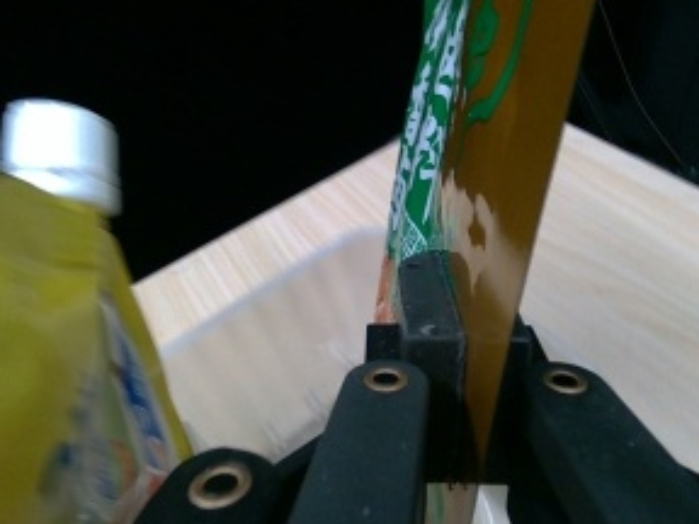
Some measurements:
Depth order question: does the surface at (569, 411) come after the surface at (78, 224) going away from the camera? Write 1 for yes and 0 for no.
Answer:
0
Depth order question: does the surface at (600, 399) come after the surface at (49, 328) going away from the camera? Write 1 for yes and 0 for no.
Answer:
0
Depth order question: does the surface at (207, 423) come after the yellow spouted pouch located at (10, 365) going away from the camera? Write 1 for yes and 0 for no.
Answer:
1
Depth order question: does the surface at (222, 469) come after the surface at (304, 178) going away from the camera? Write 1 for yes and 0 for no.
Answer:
0
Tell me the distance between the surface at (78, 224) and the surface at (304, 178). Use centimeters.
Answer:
92.8 cm
